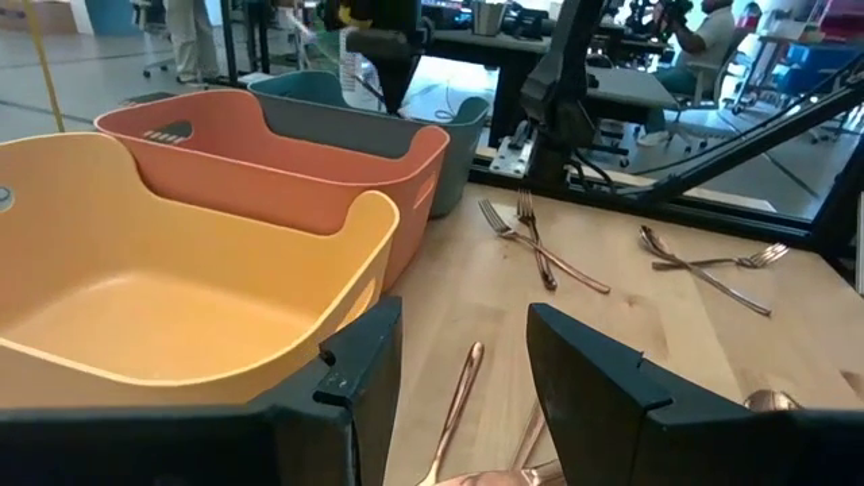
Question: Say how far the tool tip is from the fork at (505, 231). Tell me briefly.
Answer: The fingertips are 40.7 cm from the fork at (505, 231).

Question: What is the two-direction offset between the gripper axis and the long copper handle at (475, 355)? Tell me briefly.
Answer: It's 2.0 cm right and 13.5 cm down.

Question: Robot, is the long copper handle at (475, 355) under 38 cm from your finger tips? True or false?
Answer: true

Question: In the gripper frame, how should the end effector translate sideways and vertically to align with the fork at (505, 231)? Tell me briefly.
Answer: It's 6.9 cm right and 10.0 cm down.

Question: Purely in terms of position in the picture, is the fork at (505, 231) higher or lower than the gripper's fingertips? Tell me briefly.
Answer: In the picture, the fork at (505, 231) appears higher than the gripper's fingertips.

